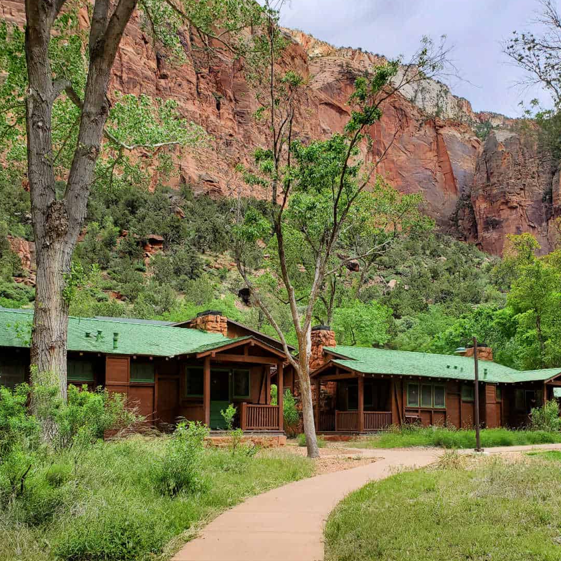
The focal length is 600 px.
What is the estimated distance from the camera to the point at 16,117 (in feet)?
61.9

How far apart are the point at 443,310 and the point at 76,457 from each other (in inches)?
2036

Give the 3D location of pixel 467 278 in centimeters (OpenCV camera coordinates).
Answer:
(2204, -22, 7071)

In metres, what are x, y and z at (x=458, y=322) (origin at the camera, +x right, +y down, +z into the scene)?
(13.06, 3.08, 43.96)

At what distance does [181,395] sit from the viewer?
20744 mm

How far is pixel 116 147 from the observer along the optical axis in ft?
55.7

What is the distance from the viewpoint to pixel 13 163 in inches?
834

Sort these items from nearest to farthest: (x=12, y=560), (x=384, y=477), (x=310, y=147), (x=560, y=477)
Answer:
1. (x=12, y=560)
2. (x=560, y=477)
3. (x=384, y=477)
4. (x=310, y=147)

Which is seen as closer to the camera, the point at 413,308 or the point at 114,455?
the point at 114,455

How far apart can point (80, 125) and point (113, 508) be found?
8801 mm

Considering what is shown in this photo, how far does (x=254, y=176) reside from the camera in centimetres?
1830

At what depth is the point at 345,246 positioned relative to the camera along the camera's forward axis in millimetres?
41144

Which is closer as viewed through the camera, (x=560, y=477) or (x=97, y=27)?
(x=560, y=477)

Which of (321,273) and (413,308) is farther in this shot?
(413,308)

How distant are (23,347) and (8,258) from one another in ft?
100

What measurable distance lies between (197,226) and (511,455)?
51.2 meters

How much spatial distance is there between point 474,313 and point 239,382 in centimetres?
2735

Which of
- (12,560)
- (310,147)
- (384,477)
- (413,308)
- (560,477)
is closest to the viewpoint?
(12,560)

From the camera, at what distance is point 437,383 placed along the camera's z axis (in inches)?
1040

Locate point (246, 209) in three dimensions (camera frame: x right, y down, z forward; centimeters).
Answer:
(-115, -243, 2064)

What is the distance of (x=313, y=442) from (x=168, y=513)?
9.58 meters

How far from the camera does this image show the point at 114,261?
2106 inches

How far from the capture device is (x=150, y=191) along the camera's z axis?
225 ft
